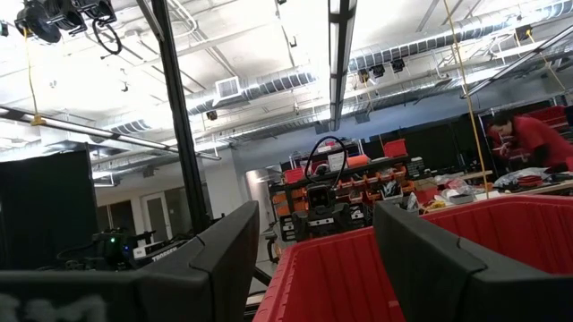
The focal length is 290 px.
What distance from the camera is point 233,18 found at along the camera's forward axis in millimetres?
3132

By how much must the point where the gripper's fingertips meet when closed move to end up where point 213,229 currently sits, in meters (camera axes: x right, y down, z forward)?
(-0.031, 0.000, -0.030)

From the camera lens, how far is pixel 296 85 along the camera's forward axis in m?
4.32

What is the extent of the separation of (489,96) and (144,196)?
21.362 feet

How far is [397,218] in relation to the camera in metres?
0.09

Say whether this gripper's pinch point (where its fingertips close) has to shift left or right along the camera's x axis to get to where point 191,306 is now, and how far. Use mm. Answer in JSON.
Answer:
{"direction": "left", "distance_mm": 27}

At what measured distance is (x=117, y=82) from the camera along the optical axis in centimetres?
373.5

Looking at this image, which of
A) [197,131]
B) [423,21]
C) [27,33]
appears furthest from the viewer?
[197,131]

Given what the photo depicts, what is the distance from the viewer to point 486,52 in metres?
4.62

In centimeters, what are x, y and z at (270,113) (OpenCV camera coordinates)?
(-30.6, -90.8, 533.0)

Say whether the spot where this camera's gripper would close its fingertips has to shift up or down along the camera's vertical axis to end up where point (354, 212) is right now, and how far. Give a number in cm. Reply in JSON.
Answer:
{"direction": "down", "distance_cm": 8.6}

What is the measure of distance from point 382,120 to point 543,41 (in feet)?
8.36

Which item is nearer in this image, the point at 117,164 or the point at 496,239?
the point at 496,239

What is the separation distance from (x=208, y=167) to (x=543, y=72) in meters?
6.26

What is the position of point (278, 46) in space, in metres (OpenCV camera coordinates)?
(-0.114, -1.527, 3.826)

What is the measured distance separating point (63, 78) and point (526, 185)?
186.92 inches

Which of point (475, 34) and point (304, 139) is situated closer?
point (475, 34)

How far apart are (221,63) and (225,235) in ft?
13.56

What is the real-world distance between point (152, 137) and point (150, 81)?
138.6 centimetres

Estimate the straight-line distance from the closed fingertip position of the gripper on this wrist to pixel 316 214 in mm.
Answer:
510

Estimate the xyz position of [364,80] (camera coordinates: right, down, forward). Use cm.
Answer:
(128.3, -135.9, 482.3)

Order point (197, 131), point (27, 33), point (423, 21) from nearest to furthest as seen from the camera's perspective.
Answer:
point (27, 33) < point (423, 21) < point (197, 131)

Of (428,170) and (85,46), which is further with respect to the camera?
(428,170)

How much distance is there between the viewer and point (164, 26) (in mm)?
834

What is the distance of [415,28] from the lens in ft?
12.99

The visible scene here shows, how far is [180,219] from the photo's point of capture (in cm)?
528.5

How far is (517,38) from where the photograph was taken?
14.262 feet
